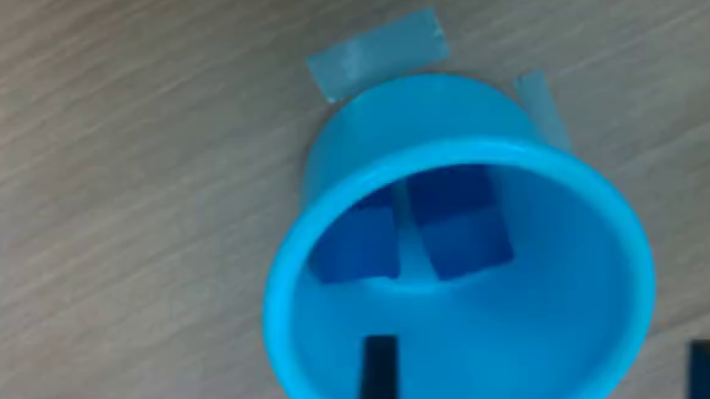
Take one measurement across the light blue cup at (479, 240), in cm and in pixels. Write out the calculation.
Real size ≈ 8.8 cm
Opposite edges: (285, 240), (645, 240)
Apparent size = 645 - 285 = 360 px
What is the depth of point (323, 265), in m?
0.231
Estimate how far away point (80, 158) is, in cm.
24.3
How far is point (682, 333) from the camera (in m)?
0.295
